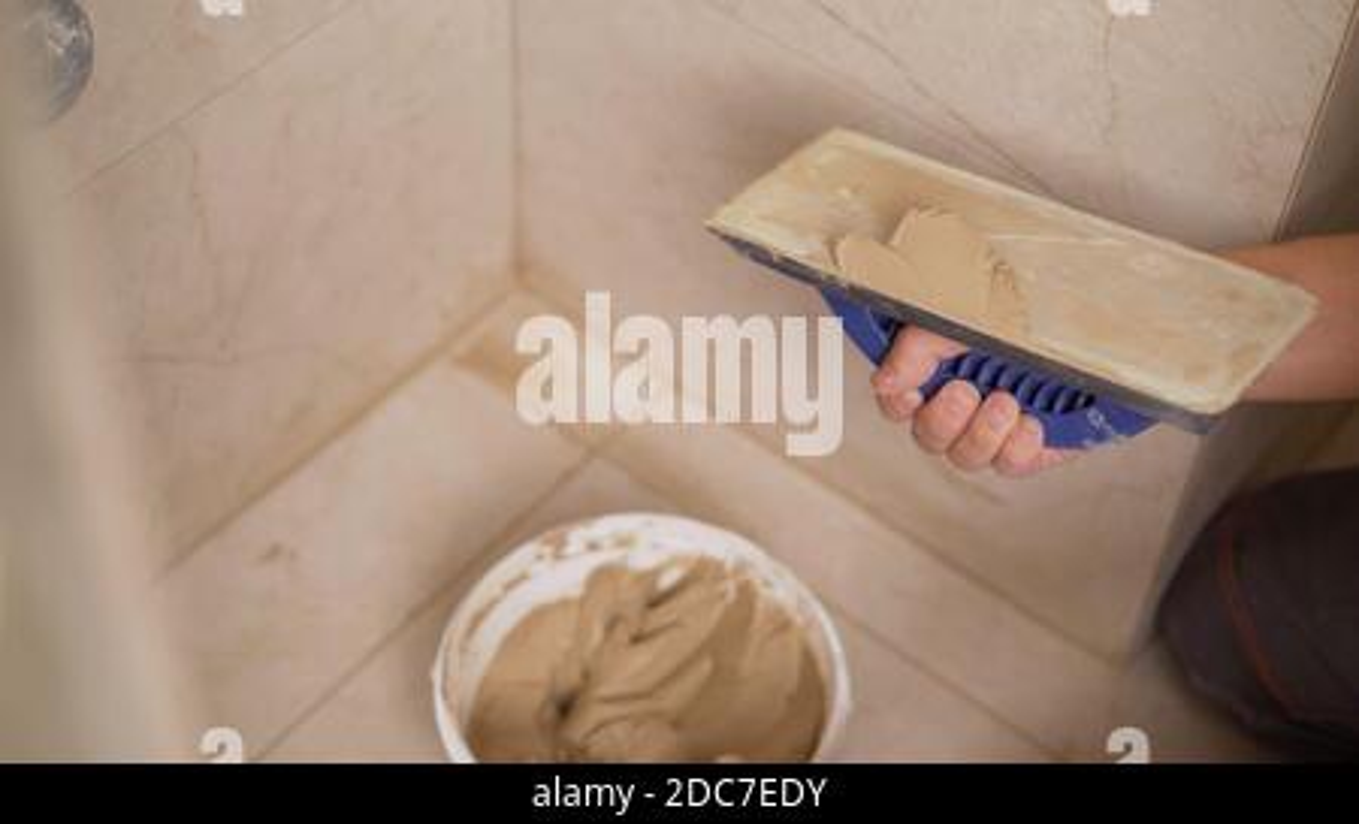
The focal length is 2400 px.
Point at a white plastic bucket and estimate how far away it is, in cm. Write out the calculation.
Position in the image: (569, 578)
Endpoints: (448, 623), (813, 596)
Size in the image = √((813 − 448)² + (623 − 596)²) = 366 px
Actual size ≈ 23.0 cm
Depth = focal length × actual size ÷ size in the image = 2400 × 23.0 ÷ 366 = 150.8 cm
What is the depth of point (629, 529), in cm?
152.9
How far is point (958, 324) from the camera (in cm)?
127.5
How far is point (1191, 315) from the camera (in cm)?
127.5
